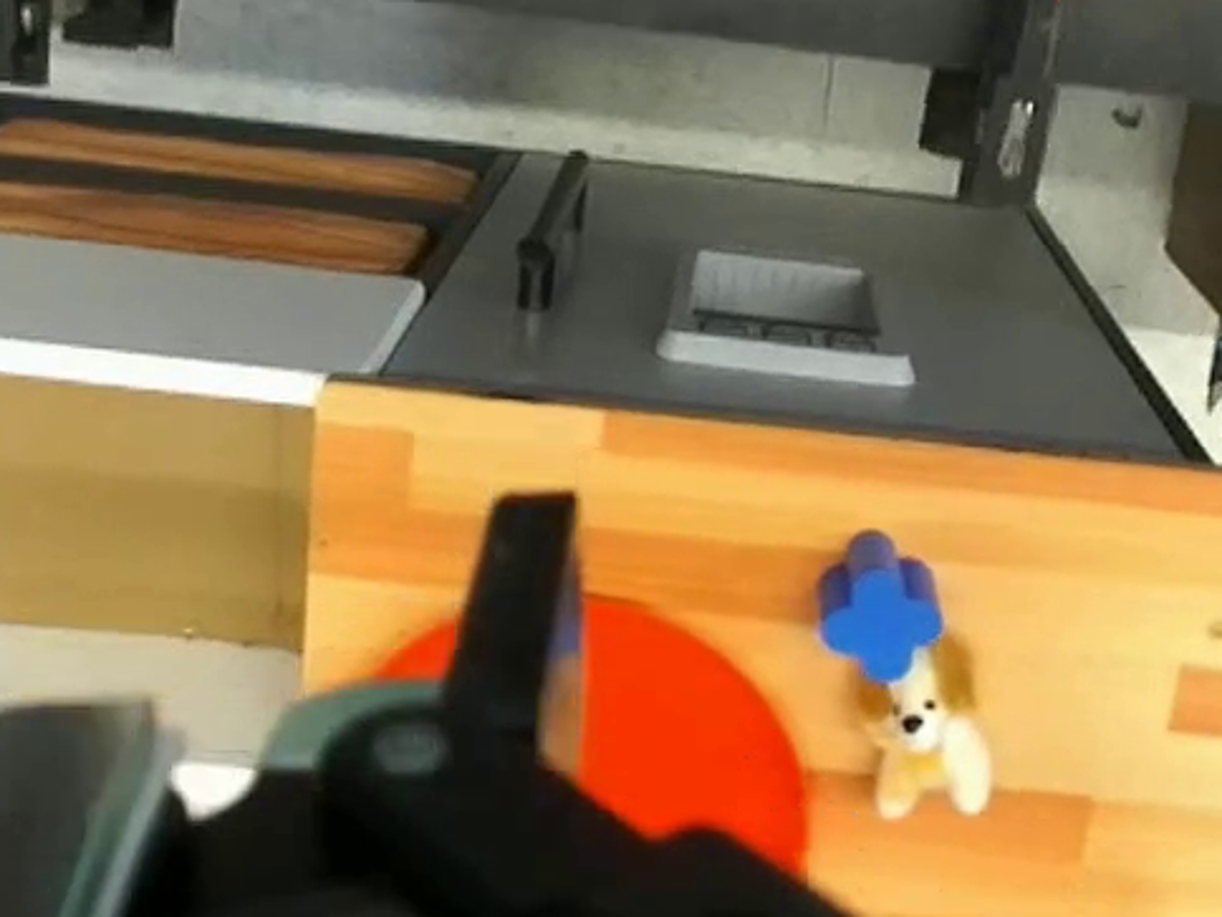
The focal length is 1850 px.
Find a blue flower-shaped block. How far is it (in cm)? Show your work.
Pixel: (884, 620)
Opposite edges: (832, 568), (926, 648)
Size in pixels = √((926 − 832)² + (648 − 568)²) = 123 px
True size ≈ 4.5 cm
Distance = focal length × true size / size in pixels = 1850 × 4.5 / 123 = 67.7 cm
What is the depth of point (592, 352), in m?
0.755
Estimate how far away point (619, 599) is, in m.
0.698
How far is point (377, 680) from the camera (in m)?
0.709
